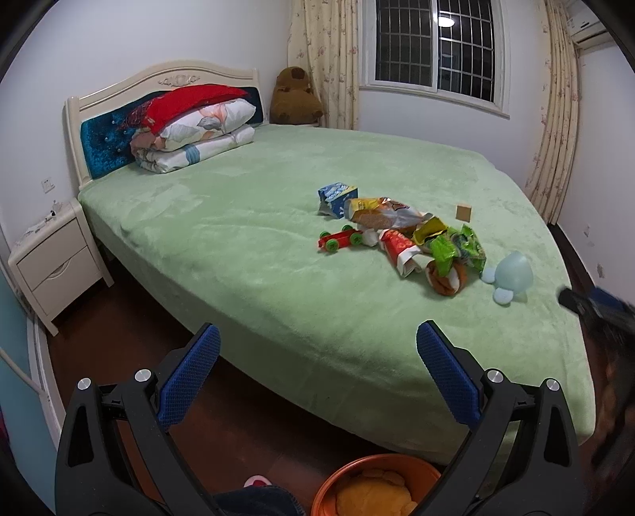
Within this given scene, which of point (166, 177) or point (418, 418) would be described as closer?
point (418, 418)

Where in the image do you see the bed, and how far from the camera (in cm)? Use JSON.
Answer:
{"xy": [238, 238], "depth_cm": 41.3}

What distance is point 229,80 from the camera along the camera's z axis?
155.9 centimetres

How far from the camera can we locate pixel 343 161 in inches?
34.37

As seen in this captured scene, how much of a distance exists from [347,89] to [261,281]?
237.2 centimetres

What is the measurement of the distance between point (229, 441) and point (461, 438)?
59.0cm

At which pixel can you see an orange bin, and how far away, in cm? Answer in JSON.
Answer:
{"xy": [377, 464], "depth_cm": 32.6}

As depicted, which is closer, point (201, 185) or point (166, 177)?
point (201, 185)

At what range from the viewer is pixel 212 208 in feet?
1.747

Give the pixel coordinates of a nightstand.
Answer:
(60, 262)

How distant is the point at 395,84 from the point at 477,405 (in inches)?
105.54

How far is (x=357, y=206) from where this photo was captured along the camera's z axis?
35.0 cm

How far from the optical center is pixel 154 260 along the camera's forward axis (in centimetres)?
43.0

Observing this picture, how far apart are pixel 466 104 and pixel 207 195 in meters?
2.325

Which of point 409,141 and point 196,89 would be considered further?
point 409,141

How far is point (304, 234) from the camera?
1.373 feet

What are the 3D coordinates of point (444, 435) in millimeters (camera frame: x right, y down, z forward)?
(171, 242, 236)

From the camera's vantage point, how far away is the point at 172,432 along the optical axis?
49.5 cm

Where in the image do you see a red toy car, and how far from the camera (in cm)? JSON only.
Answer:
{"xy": [339, 240], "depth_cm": 37.5}

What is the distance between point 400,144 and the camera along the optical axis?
1253mm

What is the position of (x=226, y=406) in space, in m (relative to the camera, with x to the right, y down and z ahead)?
(-0.278, 0.443, 0.596)
